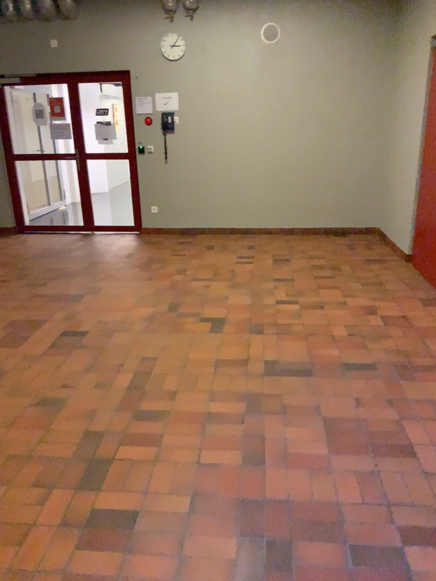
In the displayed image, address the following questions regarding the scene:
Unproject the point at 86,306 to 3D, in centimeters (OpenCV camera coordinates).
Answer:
(-113, 19, 416)

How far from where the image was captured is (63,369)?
3086mm

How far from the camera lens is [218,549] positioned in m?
1.79

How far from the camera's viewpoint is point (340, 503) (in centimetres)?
198

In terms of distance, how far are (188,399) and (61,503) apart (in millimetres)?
923

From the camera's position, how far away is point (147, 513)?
1.95 meters

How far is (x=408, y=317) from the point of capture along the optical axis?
3787 millimetres

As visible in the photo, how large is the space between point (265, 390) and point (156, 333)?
109cm

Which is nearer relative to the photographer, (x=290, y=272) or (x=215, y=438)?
(x=215, y=438)

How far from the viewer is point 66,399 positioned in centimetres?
276

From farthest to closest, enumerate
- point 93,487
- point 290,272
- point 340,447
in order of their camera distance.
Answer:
point 290,272
point 340,447
point 93,487

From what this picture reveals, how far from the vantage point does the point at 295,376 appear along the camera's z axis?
2963 mm

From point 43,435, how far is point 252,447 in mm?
1055

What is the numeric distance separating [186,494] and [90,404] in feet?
2.98

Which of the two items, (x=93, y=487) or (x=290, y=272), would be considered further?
(x=290, y=272)

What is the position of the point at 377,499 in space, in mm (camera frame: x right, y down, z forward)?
(664, 893, 2002)

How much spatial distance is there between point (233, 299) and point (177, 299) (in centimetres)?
50

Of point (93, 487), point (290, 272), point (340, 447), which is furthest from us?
point (290, 272)

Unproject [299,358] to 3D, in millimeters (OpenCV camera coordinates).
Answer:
(546, 492, 3186)

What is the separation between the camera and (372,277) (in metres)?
4.72

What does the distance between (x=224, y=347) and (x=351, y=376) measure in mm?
882

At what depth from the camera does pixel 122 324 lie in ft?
12.3
